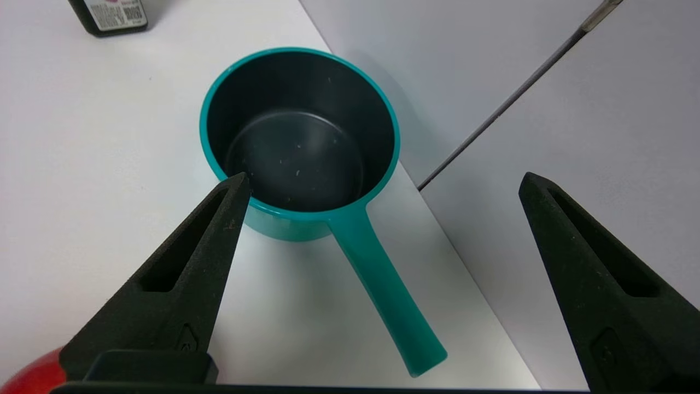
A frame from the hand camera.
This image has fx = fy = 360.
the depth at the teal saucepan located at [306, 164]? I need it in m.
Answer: ~0.267 meters
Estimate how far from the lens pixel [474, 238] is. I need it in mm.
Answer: ~250 millimeters
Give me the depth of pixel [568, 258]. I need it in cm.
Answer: ~8.8 centimeters
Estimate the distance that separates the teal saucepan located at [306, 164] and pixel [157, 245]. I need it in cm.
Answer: ~11.4 centimeters
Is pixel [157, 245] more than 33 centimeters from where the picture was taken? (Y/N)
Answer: N
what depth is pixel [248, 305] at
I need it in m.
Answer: ~0.224 meters
